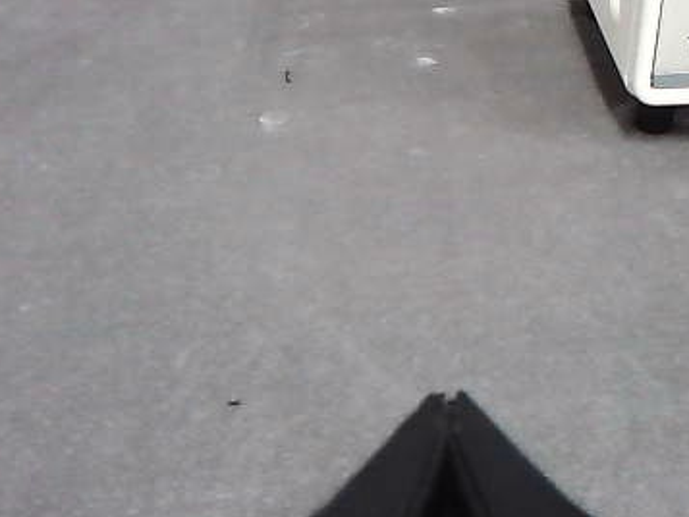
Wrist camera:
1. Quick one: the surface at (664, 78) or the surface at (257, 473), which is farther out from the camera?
the surface at (664, 78)
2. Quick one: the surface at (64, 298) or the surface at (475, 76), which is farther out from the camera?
the surface at (475, 76)
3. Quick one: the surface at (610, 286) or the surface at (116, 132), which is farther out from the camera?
the surface at (116, 132)
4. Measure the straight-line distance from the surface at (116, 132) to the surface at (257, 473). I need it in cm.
22.7 cm
